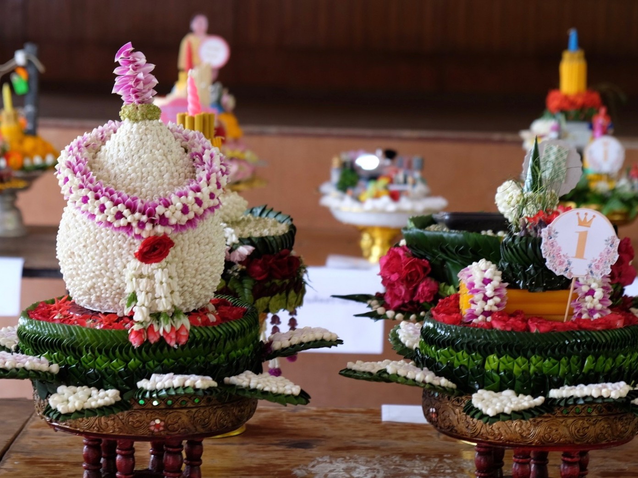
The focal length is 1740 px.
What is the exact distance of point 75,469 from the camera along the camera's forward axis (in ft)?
8.25

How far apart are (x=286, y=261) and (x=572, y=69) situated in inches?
105

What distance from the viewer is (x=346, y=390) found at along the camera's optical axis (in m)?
5.76

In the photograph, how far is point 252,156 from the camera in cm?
550

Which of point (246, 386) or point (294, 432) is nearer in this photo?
point (246, 386)

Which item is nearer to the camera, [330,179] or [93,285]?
[93,285]

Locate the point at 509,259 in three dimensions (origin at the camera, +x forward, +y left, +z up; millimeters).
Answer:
(2170, -237, -26)

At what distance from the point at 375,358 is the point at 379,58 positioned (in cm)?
849

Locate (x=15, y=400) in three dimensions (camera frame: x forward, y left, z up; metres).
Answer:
(3.06, 0.53, -0.28)

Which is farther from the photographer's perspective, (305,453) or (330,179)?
(330,179)

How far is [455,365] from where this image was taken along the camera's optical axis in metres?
2.11

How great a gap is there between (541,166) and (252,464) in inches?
24.8

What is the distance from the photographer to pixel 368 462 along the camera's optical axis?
2605mm

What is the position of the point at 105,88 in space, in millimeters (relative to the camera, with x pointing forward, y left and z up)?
(13031, 1594, 1128)

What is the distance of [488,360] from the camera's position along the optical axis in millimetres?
2067

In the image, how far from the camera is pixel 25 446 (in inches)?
105

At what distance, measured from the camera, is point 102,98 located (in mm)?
11746

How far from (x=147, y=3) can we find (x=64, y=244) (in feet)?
37.8

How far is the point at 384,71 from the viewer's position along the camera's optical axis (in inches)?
535

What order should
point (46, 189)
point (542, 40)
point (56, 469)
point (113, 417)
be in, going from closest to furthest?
point (113, 417) → point (56, 469) → point (46, 189) → point (542, 40)

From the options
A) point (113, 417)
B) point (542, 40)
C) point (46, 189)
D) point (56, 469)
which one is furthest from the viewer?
point (542, 40)

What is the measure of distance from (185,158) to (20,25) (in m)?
11.4

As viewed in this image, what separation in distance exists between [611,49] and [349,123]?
4482 mm
